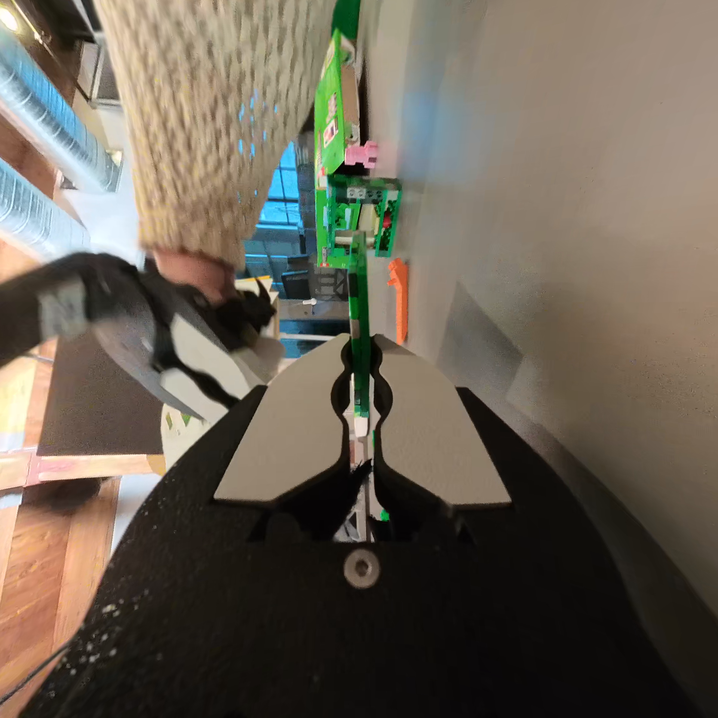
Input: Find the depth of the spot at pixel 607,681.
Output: 0.039 m
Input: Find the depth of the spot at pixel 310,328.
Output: 4.348 m
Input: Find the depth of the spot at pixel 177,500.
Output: 0.063 m
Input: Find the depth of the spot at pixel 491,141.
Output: 0.128 m
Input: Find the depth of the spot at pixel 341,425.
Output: 0.081 m
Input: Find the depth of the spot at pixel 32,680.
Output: 2.796 m
